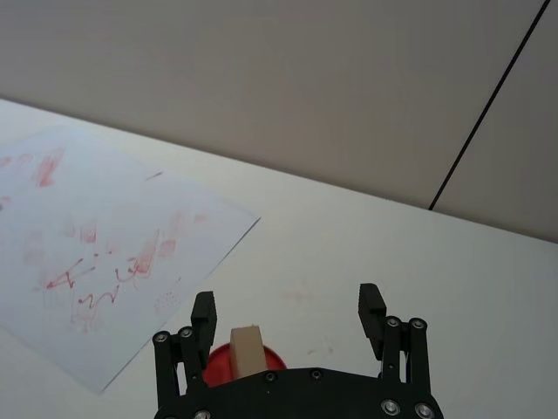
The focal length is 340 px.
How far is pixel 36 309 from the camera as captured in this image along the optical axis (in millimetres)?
263

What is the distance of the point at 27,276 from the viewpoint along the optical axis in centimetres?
28.2

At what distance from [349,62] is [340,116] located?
0.197ft

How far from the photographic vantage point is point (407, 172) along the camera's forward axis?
1.375 ft

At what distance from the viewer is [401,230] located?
15.77 inches

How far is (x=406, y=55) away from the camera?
13.22 inches

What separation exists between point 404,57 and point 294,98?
0.397 feet

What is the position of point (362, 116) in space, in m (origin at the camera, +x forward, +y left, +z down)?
(0.386, -0.096, -0.105)

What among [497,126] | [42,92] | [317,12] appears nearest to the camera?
[317,12]

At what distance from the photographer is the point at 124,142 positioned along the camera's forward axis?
437 mm

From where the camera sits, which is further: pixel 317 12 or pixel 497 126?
pixel 497 126

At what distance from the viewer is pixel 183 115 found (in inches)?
17.05

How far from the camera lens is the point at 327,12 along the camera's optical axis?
326mm

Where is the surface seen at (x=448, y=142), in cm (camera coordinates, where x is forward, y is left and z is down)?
(38.4, -19.3, -7.5)

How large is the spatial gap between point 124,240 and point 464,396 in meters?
0.319

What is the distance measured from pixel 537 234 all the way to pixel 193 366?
47.9 centimetres

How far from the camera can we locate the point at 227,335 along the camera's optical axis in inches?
10.69

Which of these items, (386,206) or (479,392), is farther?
(386,206)

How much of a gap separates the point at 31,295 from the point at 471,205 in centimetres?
47.5

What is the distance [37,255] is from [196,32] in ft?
0.879

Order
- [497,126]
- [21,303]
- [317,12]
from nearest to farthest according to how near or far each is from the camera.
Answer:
[21,303] → [317,12] → [497,126]

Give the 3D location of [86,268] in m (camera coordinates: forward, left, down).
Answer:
(0.297, 0.165, 0.051)

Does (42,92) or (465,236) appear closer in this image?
(465,236)
